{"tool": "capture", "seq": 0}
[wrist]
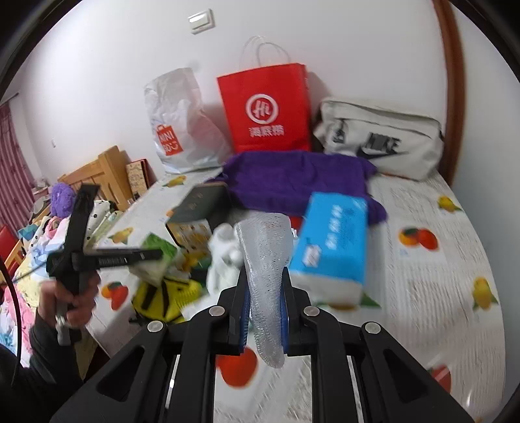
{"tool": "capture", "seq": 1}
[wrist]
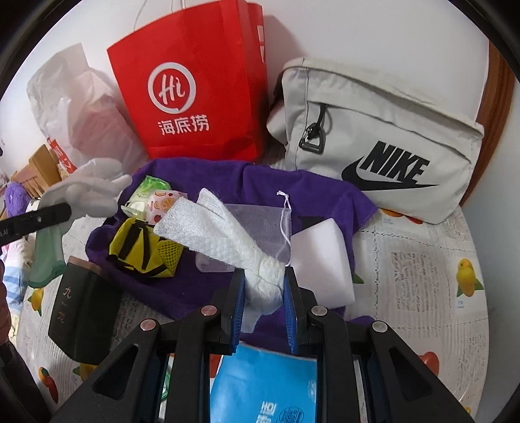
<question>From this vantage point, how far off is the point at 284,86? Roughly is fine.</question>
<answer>Somewhere near 22 centimeters.</answer>
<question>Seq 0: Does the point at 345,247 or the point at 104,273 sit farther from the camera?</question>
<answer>The point at 104,273 lies farther out.</answer>
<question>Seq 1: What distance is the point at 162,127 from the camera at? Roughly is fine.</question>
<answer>Somewhere near 28 centimeters.</answer>
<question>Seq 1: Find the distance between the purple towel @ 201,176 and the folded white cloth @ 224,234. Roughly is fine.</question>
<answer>Straight line: 20 centimeters.</answer>
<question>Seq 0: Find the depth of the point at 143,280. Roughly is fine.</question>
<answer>Depth: 26 centimeters.</answer>
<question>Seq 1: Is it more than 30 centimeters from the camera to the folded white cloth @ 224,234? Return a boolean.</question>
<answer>False</answer>
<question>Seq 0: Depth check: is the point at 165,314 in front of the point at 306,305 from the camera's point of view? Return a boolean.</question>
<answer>False</answer>
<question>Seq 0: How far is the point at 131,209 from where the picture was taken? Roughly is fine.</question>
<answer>Its depth is about 50 centimeters.</answer>
